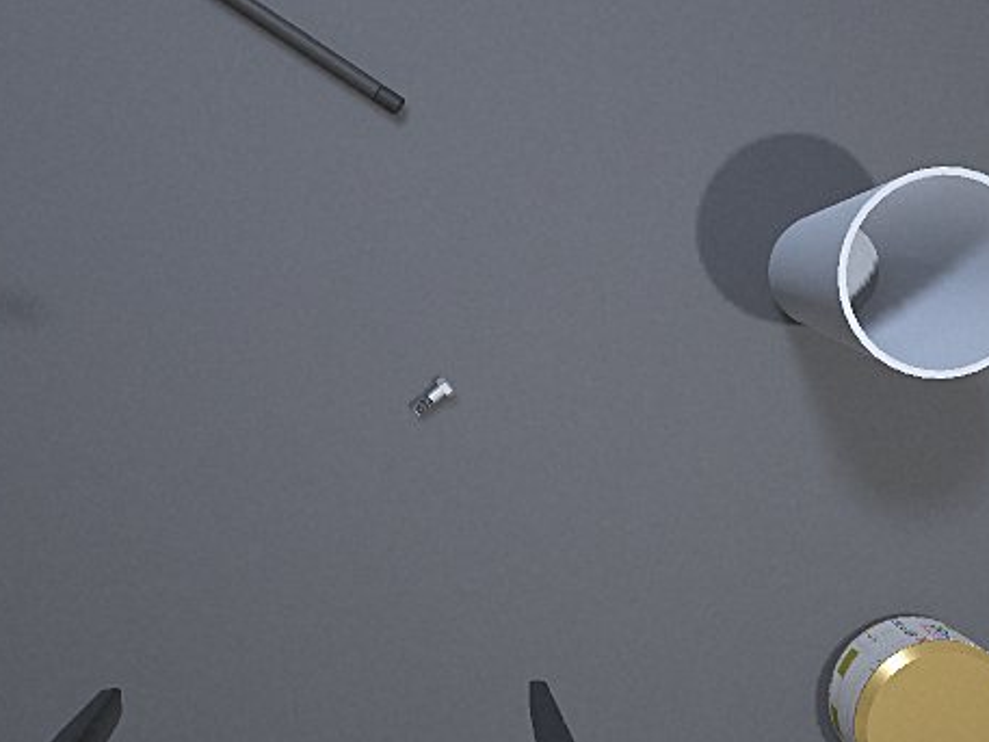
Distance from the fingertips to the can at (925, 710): 39 centimetres.
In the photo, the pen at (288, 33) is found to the left of the gripper.
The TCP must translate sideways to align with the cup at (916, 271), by 25 centimetres to the right.
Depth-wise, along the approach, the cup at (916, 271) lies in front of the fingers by 26 centimetres.
